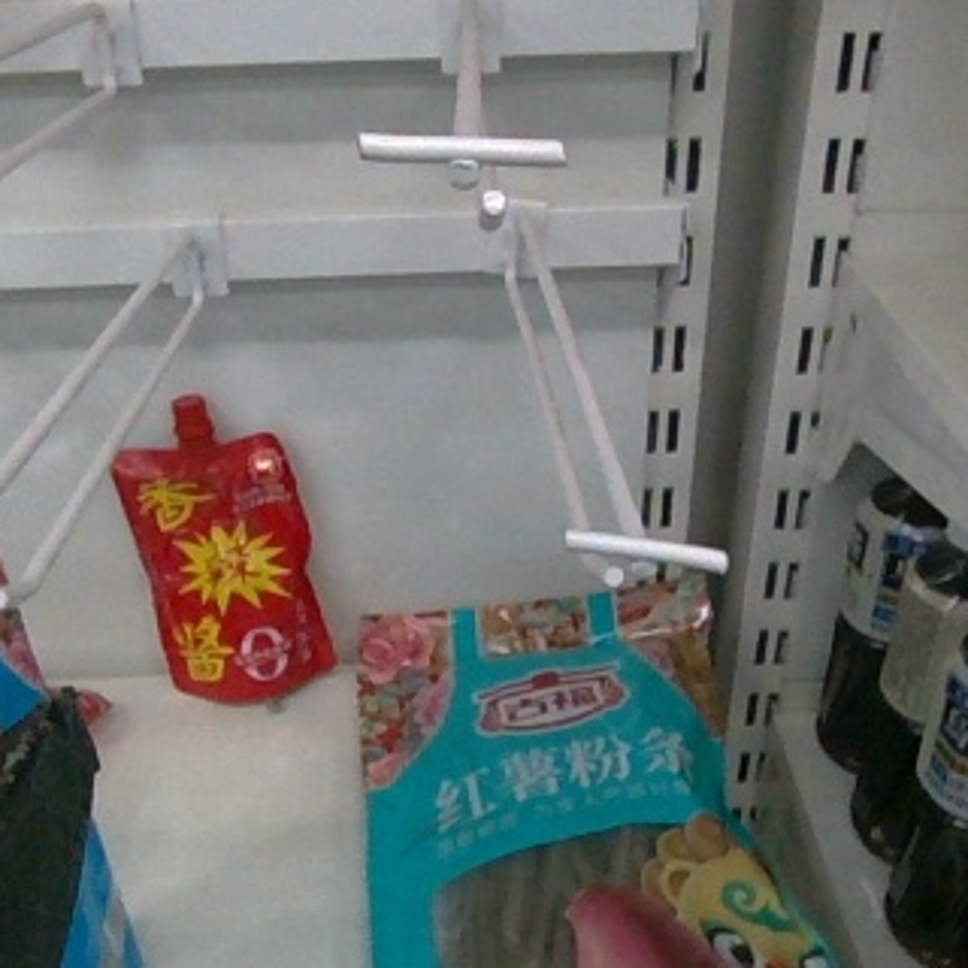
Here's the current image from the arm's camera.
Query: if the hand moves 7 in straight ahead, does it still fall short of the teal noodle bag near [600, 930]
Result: yes
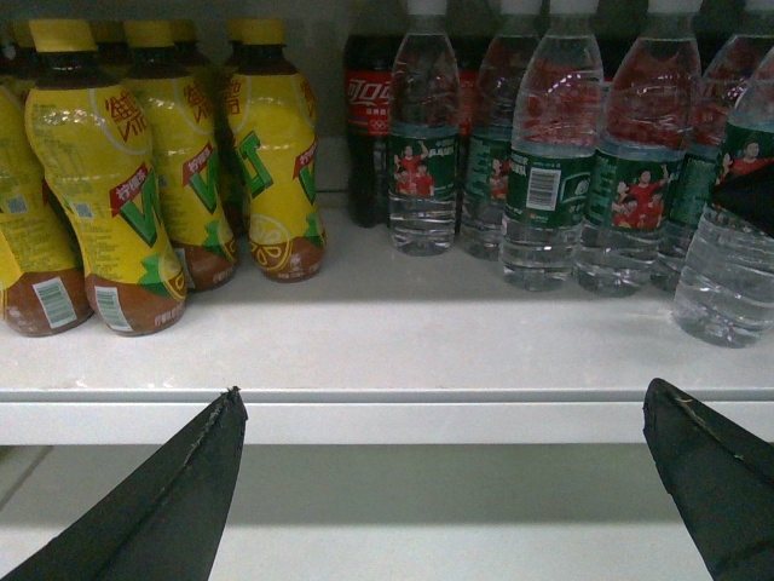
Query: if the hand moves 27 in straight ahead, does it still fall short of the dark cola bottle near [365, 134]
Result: no
